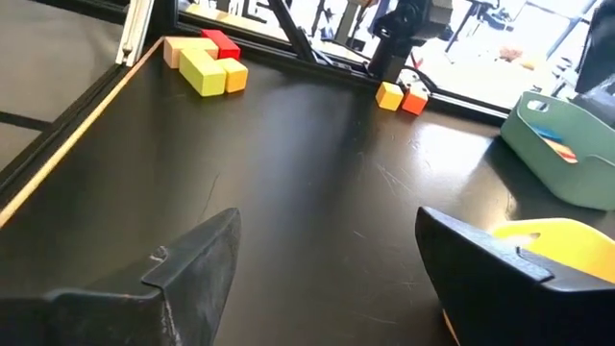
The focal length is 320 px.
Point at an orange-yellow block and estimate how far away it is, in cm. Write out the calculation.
Pixel: (389, 95)
Edges: (385, 108), (393, 84)
Span in pixels = sqrt((393 - 385)^2 + (108 - 84)^2) = 25 px
True span: about 4.0 cm
Depth = focal length * true span / span in pixels = 320 * 4.0 / 25 = 51.2 cm
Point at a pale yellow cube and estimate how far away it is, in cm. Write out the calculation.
Pixel: (204, 73)
Edges: (181, 51), (222, 92)
Span in pixels = sqrt((222 - 181)^2 + (92 - 51)^2) = 58 px
True span: about 7.0 cm
Depth = focal length * true span / span in pixels = 320 * 7.0 / 58 = 38.6 cm
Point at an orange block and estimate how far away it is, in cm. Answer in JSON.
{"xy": [417, 95], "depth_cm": 50.5}
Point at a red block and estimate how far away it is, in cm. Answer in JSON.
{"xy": [229, 51], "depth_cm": 42.8}
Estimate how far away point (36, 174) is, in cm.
23.6
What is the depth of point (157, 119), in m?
0.324
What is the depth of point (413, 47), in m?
0.499
